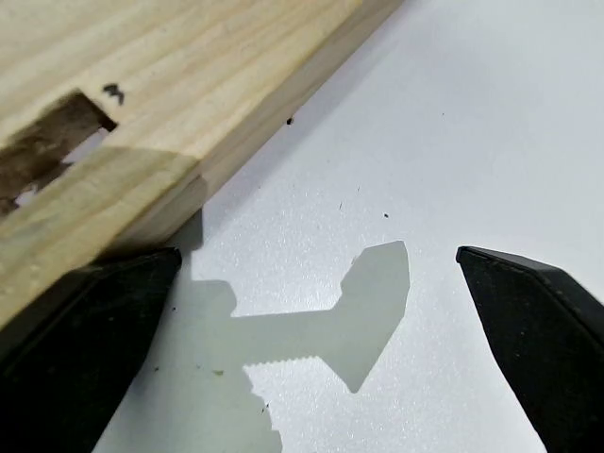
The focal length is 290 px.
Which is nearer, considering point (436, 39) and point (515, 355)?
point (515, 355)

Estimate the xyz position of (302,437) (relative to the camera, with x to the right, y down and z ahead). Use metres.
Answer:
(-0.004, 0.069, 0.100)

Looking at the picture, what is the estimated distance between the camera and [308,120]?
12.5cm

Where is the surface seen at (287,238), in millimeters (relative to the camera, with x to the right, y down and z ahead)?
(-10, -1, 113)

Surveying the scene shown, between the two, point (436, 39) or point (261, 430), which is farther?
point (436, 39)

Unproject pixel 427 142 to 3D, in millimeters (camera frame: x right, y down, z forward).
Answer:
(55, -47, 138)

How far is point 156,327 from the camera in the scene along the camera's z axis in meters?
0.09

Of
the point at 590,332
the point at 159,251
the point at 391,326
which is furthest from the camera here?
the point at 391,326

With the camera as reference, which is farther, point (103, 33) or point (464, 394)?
point (464, 394)

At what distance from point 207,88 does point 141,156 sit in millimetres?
28

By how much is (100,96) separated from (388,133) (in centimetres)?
10.9

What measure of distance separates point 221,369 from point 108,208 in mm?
62

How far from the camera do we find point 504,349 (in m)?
0.08

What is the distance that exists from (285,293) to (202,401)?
0.04 m

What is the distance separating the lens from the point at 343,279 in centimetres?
11.6

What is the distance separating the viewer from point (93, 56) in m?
0.08

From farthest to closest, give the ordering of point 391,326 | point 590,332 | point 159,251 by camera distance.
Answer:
point 391,326 → point 159,251 → point 590,332

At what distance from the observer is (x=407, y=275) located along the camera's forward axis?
0.12 metres

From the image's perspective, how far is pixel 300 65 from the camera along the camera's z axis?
0.09m

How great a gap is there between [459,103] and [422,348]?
0.399ft

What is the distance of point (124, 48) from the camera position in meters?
0.08

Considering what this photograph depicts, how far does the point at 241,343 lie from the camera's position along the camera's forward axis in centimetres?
10.1

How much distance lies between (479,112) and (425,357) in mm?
125
